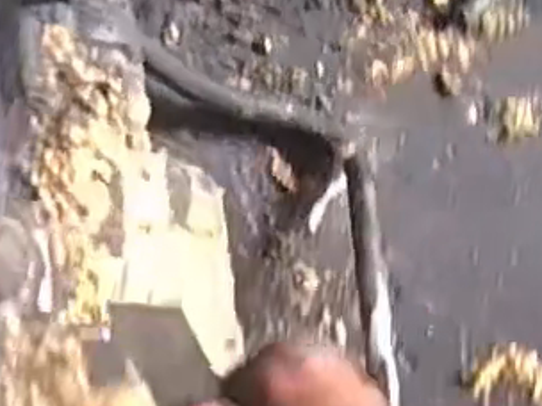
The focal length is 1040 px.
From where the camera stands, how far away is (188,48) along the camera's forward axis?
0.429 metres

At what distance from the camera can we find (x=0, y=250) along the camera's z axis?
0.247 m

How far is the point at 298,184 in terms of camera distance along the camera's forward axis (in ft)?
1.379

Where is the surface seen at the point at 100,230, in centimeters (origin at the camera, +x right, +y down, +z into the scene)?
(-5.0, 0.8, 32.4)

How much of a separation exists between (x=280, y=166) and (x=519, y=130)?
0.317 feet

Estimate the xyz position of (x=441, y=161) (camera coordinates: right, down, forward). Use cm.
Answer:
(6.7, -1.7, 40.6)

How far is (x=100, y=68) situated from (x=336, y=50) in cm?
9.8

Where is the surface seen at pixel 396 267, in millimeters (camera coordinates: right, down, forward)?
(50, 26, 413)

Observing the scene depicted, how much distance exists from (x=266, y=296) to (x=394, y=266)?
0.177 ft

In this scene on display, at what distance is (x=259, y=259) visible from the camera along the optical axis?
0.427 metres

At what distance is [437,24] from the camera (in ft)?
1.320

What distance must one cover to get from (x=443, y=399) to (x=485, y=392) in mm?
17

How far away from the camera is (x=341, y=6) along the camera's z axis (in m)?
0.412

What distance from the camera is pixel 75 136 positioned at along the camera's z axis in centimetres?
32.8

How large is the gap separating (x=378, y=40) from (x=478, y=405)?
0.489ft

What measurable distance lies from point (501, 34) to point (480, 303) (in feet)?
0.348

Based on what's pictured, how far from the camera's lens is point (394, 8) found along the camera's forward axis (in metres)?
0.407

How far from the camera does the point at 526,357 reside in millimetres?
397
